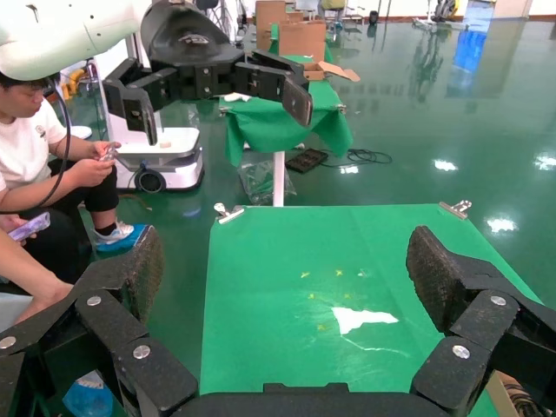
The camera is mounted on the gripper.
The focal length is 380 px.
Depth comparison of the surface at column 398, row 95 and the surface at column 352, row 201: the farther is the surface at column 398, row 95.
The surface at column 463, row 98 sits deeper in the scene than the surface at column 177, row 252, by one hundred fifty-six centimetres.
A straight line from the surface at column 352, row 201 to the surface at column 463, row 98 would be two hundred nine centimetres long.
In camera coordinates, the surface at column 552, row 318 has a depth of ten centimetres.
